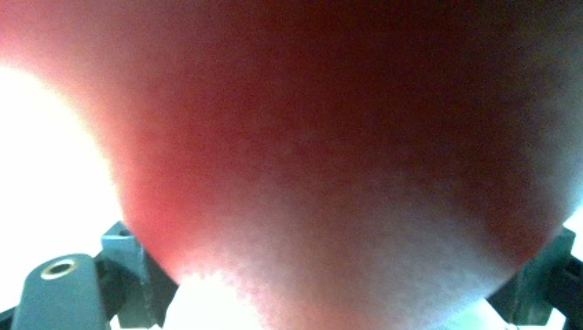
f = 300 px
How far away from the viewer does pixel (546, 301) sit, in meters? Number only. 0.070
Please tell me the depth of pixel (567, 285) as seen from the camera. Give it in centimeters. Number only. 6.5
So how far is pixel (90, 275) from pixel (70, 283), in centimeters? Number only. 0.3
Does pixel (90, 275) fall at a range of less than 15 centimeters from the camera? Yes
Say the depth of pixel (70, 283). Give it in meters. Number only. 0.059
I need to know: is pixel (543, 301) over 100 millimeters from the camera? No
